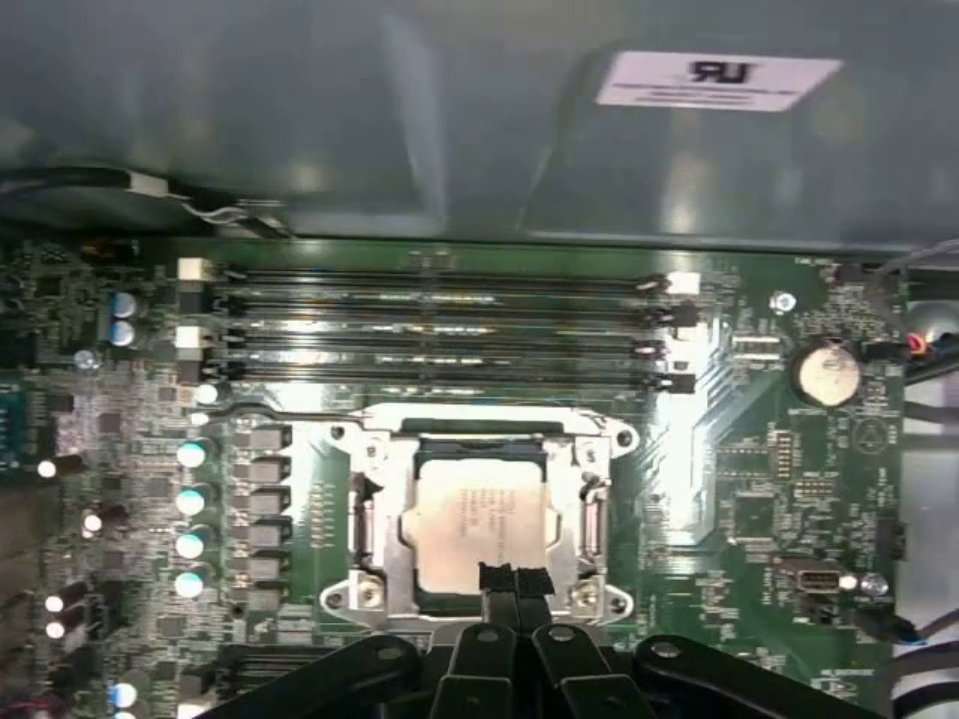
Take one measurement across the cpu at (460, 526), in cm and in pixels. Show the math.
True span ≈ 4.6 cm
Edges: (400, 526), (544, 526)
Apparent span = 544 - 400 = 144 px
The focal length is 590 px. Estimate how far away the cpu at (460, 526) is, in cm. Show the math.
Depth = focal length · true span / apparent span = 590 · 4.6 / 144 = 18.8 cm
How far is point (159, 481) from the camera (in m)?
0.19
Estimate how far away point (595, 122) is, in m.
0.10
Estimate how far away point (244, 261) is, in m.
0.19
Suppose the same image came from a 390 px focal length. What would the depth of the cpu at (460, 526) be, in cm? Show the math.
Depth = focal length · true span / apparent span = 390 · 4.6 / 144 = 12.5 cm
